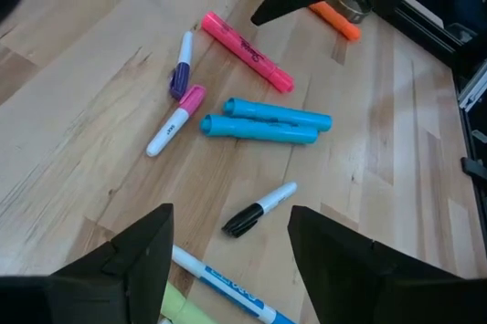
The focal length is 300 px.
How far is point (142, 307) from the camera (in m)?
0.071
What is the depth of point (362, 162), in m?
0.330
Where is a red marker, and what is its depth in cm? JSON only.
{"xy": [216, 26], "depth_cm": 31.4}
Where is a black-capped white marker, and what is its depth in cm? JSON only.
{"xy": [244, 219], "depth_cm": 22.7}
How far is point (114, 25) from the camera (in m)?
0.277
